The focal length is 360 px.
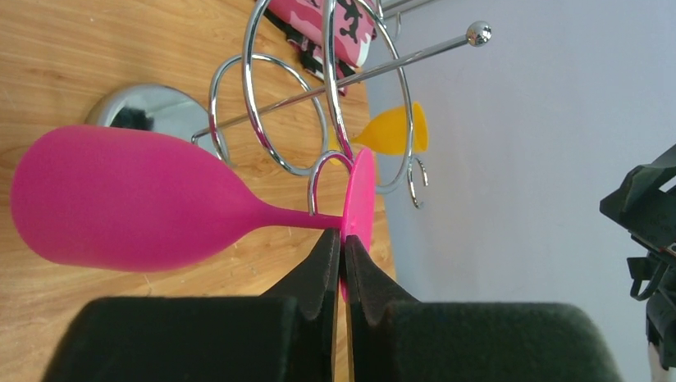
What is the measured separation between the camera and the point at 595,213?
682mm

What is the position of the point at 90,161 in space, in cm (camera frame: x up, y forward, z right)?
(1.4, 17.0, -11.9)

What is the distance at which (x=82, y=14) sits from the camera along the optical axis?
30.7 centimetres

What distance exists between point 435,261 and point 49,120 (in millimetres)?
766

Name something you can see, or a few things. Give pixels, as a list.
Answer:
- pink wine glass (128, 209)
- wine glass rack (333, 84)

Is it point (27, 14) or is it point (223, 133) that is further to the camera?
point (223, 133)

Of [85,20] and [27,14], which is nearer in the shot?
[27,14]

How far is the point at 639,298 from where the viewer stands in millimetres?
384

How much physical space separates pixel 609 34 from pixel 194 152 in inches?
31.25

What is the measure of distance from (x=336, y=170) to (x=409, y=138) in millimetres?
374

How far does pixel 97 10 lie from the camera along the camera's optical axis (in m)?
0.319

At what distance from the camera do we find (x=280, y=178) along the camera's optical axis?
51.0 cm

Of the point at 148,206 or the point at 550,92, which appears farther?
the point at 550,92

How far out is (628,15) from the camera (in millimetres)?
633

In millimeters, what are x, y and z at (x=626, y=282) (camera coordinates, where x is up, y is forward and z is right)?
(-176, 665, 555)

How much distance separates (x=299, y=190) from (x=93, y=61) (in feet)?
0.991

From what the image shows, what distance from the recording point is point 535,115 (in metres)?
0.720

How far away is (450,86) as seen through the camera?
79.7cm
